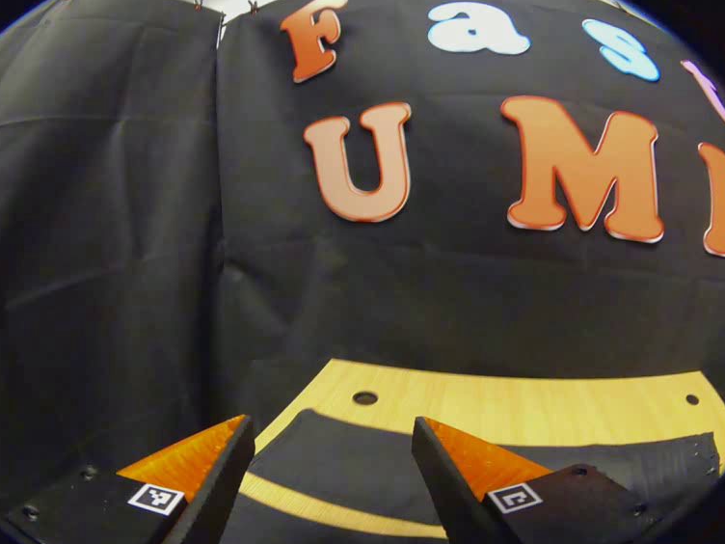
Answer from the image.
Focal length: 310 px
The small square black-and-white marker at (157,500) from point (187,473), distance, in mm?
24 millimeters
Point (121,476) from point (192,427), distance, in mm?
822 millimeters
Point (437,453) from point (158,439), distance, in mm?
819 millimeters
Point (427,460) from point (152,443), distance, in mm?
811 millimeters
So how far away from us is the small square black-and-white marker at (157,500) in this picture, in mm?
46 millimeters
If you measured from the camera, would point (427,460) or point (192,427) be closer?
point (427,460)
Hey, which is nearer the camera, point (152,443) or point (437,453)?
point (437,453)
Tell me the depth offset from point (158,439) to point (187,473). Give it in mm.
-483 millimeters
